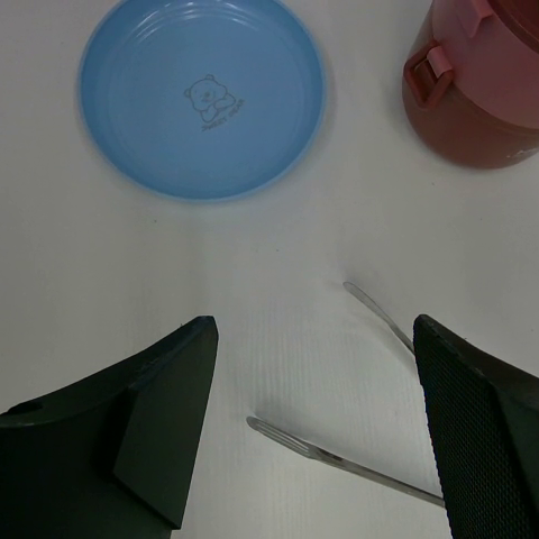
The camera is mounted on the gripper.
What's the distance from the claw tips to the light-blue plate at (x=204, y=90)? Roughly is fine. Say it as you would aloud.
thirty centimetres
